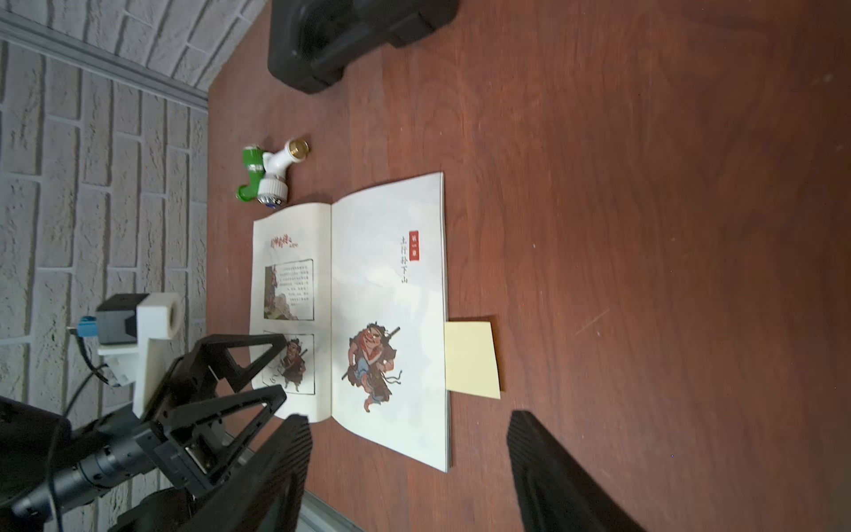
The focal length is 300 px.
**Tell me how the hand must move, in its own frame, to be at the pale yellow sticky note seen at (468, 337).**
0.042 m right / 0.069 m down / 0.126 m forward.

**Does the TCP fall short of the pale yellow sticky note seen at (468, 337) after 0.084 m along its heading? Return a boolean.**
True

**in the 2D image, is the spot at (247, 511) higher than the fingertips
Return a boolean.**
False.

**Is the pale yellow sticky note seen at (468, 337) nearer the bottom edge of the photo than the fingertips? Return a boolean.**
False.

